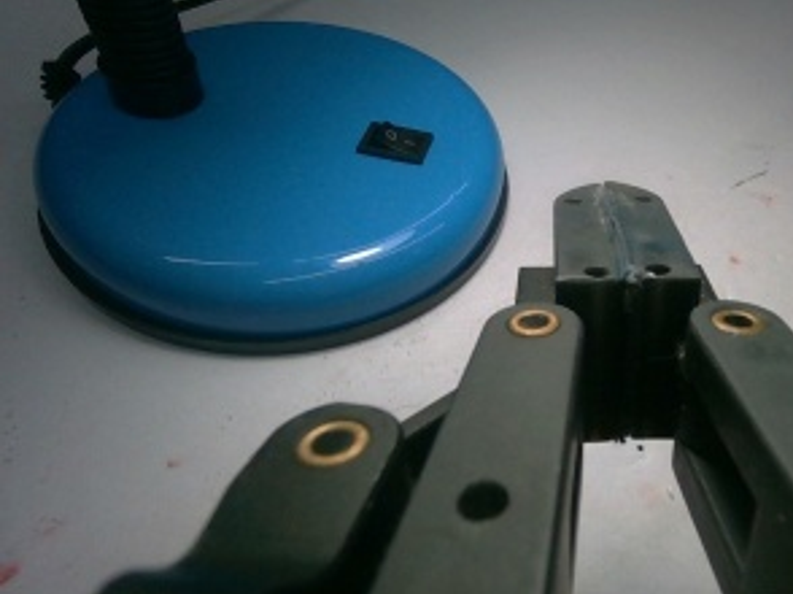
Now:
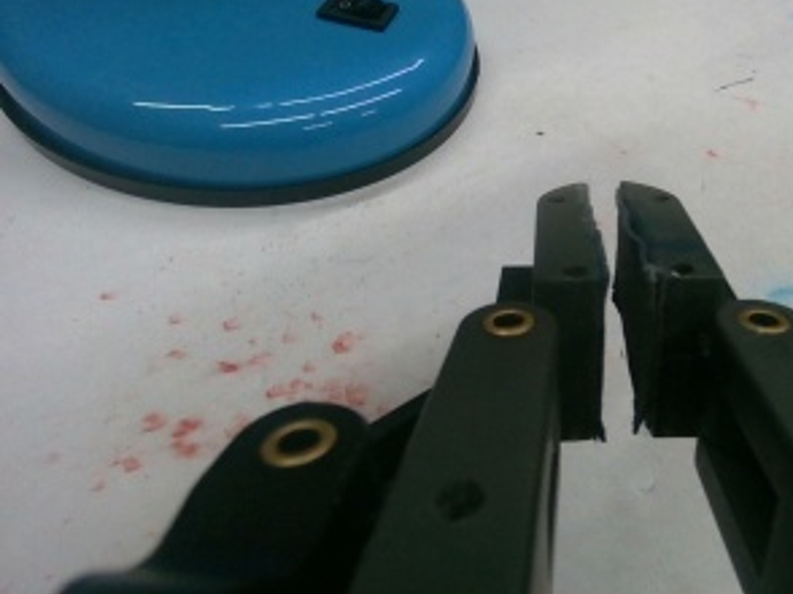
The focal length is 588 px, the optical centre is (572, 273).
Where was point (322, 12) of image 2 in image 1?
[362, 147]
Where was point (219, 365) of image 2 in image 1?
hidden
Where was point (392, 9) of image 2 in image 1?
[428, 139]
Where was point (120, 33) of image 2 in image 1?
[171, 187]
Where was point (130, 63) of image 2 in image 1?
[184, 221]
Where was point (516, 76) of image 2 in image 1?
[542, 186]
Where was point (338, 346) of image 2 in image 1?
hidden
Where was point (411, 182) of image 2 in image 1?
[452, 313]
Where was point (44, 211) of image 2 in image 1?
[104, 372]
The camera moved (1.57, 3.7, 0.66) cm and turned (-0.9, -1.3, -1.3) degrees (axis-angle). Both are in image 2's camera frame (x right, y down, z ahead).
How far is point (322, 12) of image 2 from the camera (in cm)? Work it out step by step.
In image 1: (362, 147)
Lens distortion: small
Without the rotation = (362, 147) rotated by (0.9, 1.3, 1.3) degrees = (379, 134)
Disparity in y = 134 - 12 = 122 px
Pixels from centre = 134 - 273 = -139 px
Depth = (focal length · move down - pixels from centre · move ahead) / disparity = (588 · 3.7 - (-139) · 0.66) / 122 = (2175.6 - (-91.74)) / 122 = 2267.34 / 122 = 18.6 cm
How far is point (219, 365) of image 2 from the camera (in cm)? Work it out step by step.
In image 1: hidden, so can't triangulate
Depth ≈ 13.4 cm
